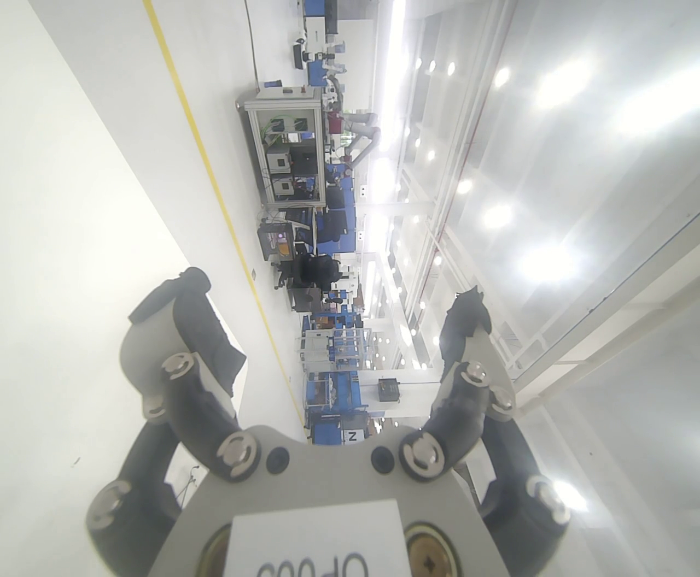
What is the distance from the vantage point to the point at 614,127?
2.586 m

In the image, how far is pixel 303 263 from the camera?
402.6 cm

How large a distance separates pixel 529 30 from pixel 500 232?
8.986 ft

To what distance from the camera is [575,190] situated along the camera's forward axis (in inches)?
120.84

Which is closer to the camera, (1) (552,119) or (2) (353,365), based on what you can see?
(1) (552,119)

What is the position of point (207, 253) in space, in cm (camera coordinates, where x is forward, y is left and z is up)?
(188.7, 100.1, 25.9)

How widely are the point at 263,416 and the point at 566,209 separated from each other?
473.8cm

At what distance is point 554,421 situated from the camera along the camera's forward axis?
442.3 cm

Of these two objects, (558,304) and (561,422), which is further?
(561,422)

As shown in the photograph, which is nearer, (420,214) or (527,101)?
(527,101)

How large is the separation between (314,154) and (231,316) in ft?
7.747

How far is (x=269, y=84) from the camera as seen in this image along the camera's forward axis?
3022 millimetres

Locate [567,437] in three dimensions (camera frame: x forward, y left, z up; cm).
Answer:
(416.4, -394.3, -258.6)

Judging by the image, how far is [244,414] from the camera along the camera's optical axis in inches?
96.15

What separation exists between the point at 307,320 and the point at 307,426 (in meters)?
2.431

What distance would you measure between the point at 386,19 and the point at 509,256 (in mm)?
5046

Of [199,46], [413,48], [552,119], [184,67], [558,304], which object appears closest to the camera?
[184,67]

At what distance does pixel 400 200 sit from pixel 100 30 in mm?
5969

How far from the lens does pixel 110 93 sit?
1.116 m

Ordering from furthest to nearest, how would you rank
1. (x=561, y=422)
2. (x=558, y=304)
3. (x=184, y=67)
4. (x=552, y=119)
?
(x=561, y=422) > (x=558, y=304) > (x=552, y=119) > (x=184, y=67)

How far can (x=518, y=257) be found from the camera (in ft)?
13.416

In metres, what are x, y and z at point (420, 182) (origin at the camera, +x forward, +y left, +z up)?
(6.073, -2.097, 2.607)

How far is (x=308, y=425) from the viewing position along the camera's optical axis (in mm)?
5615
